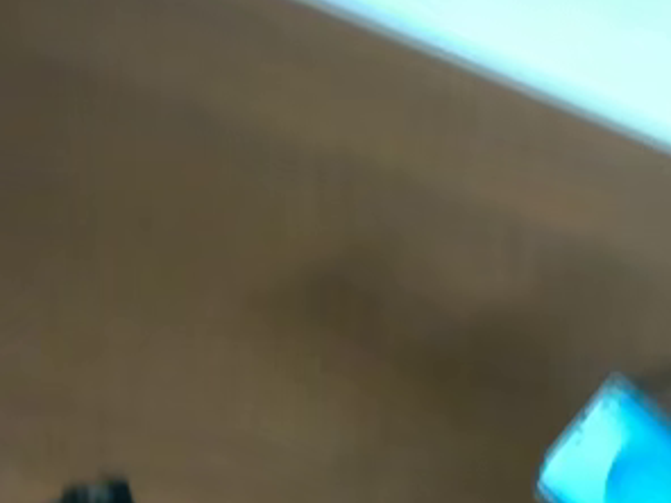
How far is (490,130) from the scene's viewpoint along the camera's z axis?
0.621 meters

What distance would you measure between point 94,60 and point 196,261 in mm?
169

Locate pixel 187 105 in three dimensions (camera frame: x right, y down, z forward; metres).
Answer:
(-0.103, -0.105, 0.558)

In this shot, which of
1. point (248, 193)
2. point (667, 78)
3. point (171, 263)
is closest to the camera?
point (171, 263)

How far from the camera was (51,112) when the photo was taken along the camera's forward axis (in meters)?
0.531

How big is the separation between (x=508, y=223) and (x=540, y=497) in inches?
8.44

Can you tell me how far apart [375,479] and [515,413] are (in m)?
0.114

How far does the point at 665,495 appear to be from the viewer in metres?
0.317

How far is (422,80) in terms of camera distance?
2.055 ft

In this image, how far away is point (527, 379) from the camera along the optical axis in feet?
1.716

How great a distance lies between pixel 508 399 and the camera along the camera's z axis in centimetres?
51.2

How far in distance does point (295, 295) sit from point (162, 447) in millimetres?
127

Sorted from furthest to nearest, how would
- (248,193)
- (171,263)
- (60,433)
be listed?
1. (248,193)
2. (171,263)
3. (60,433)

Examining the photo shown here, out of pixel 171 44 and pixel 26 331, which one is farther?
pixel 171 44

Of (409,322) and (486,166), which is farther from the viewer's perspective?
(486,166)

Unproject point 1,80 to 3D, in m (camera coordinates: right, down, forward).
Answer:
(-0.215, -0.113, 0.533)

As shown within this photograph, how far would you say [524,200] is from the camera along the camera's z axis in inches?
23.48

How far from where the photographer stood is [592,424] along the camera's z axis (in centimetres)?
33.2

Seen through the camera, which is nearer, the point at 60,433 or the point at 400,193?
the point at 60,433

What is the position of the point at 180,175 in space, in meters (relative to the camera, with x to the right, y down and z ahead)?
(-0.103, -0.052, 0.533)

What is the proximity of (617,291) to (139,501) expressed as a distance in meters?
0.384

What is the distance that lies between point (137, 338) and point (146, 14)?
0.255 metres

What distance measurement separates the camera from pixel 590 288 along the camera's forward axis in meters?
0.572
